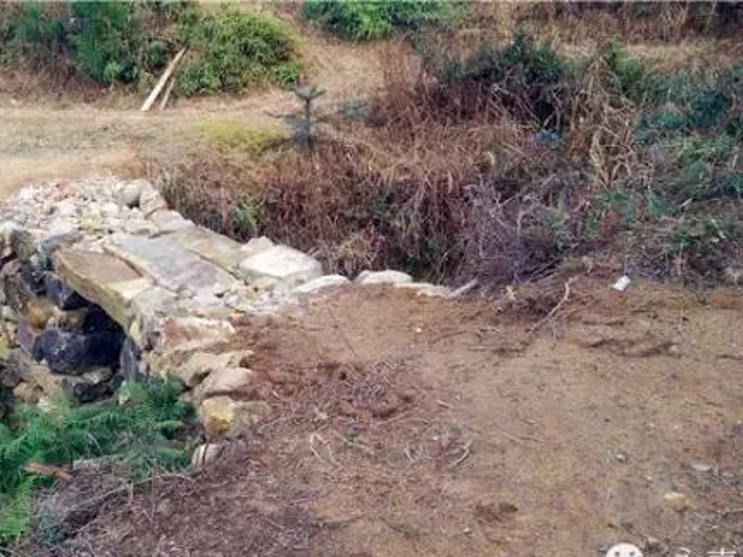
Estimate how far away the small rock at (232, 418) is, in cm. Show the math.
Opposite edges: (198, 421), (269, 408)
Actual span: about 31.4 cm
Span in the image = sqrt((269 - 198)^2 + (421 - 408)^2) = 72 px
Focal length: about 850 px
Distance = focal length * actual span / span in the image = 850 * 31.4 / 72 = 370.7 cm
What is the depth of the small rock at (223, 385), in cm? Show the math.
Opposite edges: (194, 388), (253, 377)
Actual span: about 27.9 cm
Span in the image = sqrt((253 - 194)^2 + (388 - 377)^2) = 60 px
Distance = focal length * actual span / span in the image = 850 * 27.9 / 60 = 395.2 cm
